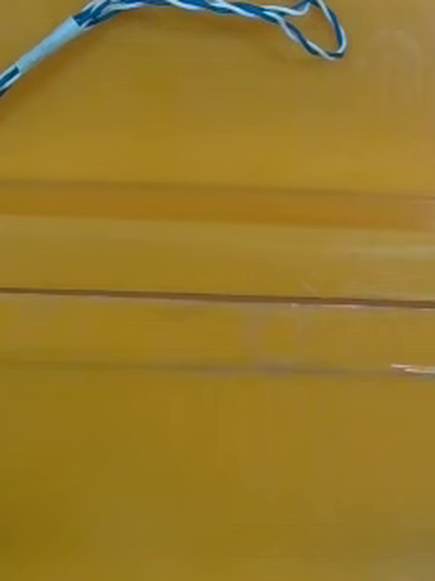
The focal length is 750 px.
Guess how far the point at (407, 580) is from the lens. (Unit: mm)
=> Roughly 243 mm.
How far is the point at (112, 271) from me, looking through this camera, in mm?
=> Roughly 157 mm.
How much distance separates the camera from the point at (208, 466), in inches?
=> Roughly 9.2 in.
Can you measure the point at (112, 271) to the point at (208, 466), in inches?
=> Roughly 3.9 in.
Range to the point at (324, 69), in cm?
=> Roughly 21.6 cm.
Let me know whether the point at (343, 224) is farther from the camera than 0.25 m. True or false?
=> False.
